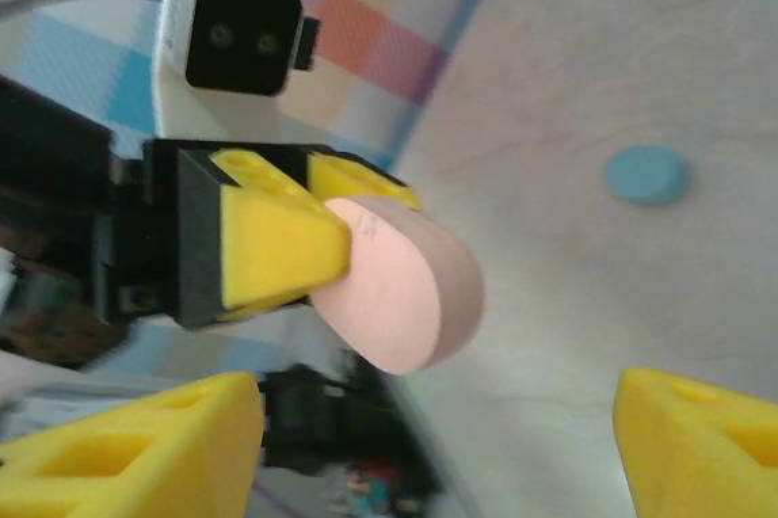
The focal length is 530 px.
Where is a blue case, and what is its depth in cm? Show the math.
Pixel: (644, 174)
Endpoints: (647, 145), (647, 205)
Size in pixels = 205 − 145 = 60 px
Real size ≈ 4.4 cm
Depth = focal length × real size / size in pixels = 530 × 4.4 / 60 = 38.9 cm
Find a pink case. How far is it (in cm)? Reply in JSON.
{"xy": [407, 290], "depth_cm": 13.4}
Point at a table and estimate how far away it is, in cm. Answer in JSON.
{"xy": [705, 33], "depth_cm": 40.9}
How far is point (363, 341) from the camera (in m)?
0.14
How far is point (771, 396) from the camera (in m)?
0.30
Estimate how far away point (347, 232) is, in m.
0.14
